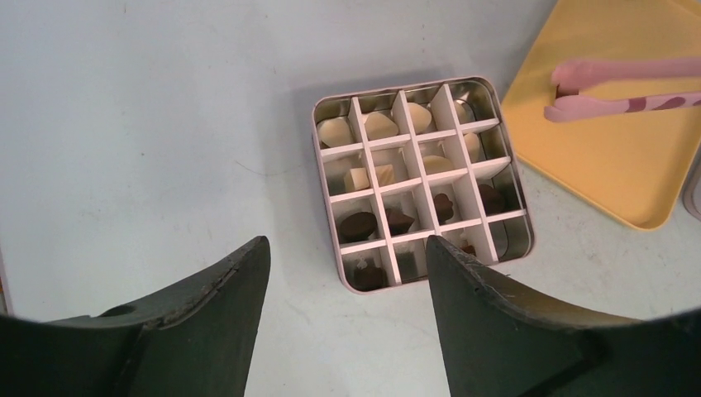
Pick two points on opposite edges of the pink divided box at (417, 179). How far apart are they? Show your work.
Actual size ≈ 18.5 cm
Endpoints: (324, 199), (513, 159)
Apparent size = √((513 − 324)² + (199 − 159)²) = 193 px
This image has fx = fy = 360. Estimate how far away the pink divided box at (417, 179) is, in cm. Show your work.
Distance from the camera = focal length × actual size ÷ apparent size = 360 × 18.5 ÷ 193 = 34.5 cm
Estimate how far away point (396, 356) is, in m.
0.346
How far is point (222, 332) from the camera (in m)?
0.093
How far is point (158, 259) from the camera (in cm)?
34.1
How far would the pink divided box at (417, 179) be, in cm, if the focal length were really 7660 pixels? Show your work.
Distance from the camera = focal length × actual size ÷ apparent size = 7660 × 18.5 ÷ 193 = 734.2 cm
